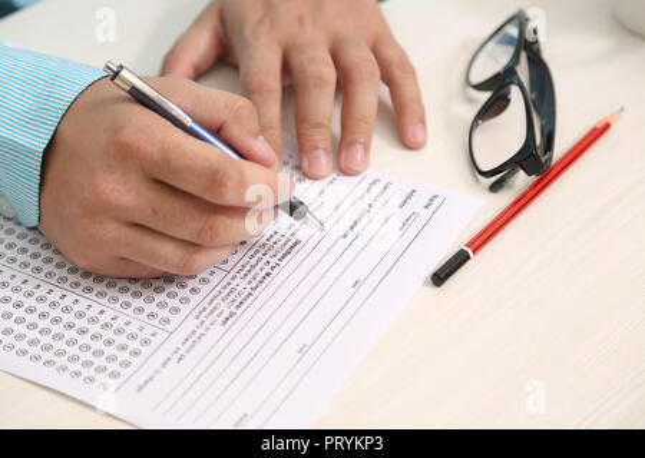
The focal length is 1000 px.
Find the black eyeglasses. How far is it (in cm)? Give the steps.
Position in the image: (512, 103)
Endpoints: (499, 189), (513, 15)
Size in pixels = sqrt((513 - 499)**2 + (189 - 15)**2) = 175 px
Real size ~ 10.9 cm
Depth = focal length * real size / size in pixels = 1000 * 10.9 / 175 = 62.3 cm
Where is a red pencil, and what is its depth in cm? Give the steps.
Position in the image: (522, 201)
Endpoints: (433, 282), (622, 109)
Size in pixels = sqrt((622 - 433)**2 + (282 - 109)**2) = 256 px
Real size ~ 14.2 cm
Depth = focal length * real size / size in pixels = 1000 * 14.2 / 256 = 55.5 cm
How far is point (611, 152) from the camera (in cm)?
59.3
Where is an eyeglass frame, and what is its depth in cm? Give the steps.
Position in the image: (535, 100)
Endpoints: (519, 10), (519, 169)
Size in pixels = 169 - 10 = 159 px
Real size ~ 9.8 cm
Depth = focal length * real size / size in pixels = 1000 * 9.8 / 159 = 61.6 cm
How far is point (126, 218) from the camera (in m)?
0.507
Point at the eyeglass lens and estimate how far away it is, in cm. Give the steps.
Position in the image: (499, 129)
Endpoints: (483, 169), (516, 86)
Size in pixels = sqrt((516 - 483)**2 + (169 - 86)**2) = 89 px
Real size ~ 5.5 cm
Depth = focal length * real size / size in pixels = 1000 * 5.5 / 89 = 61.8 cm
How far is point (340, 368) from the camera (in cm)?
48.4
